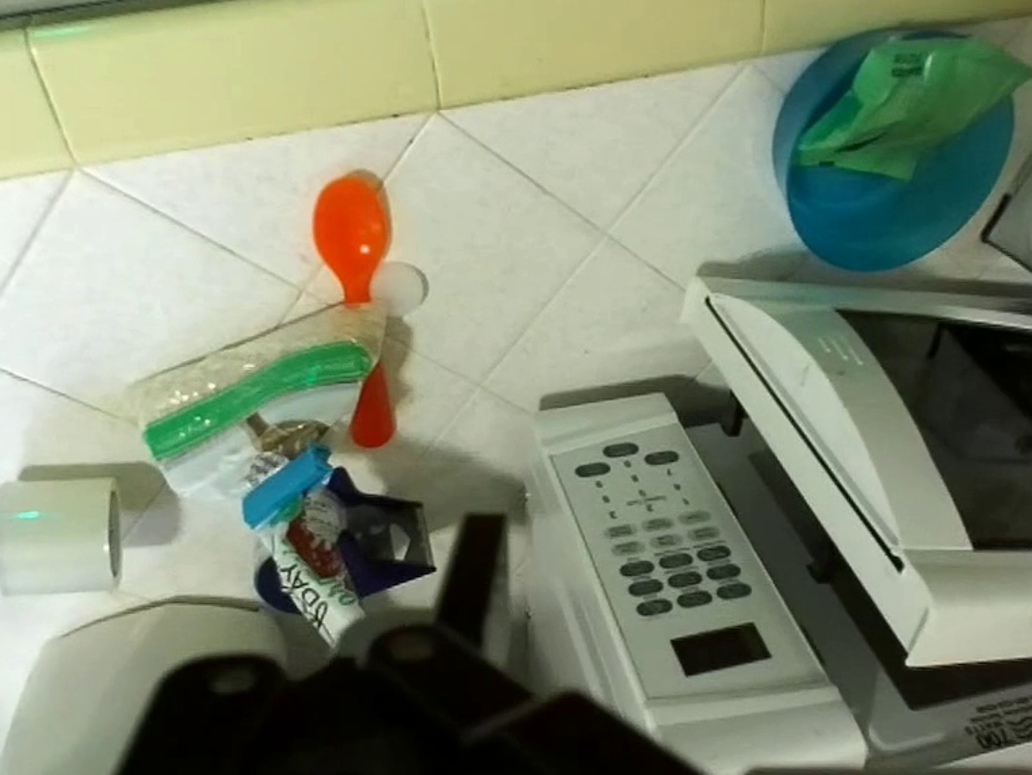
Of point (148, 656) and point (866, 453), point (148, 656) is lower.
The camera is 17.4 inches above the counter.
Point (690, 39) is 0.0 inches above the counter.
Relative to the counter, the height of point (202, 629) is 1.1 inches.
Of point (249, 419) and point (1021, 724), point (1021, 724) is higher.
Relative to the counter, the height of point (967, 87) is 1.5 inches.
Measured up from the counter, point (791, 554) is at 5.8 inches.
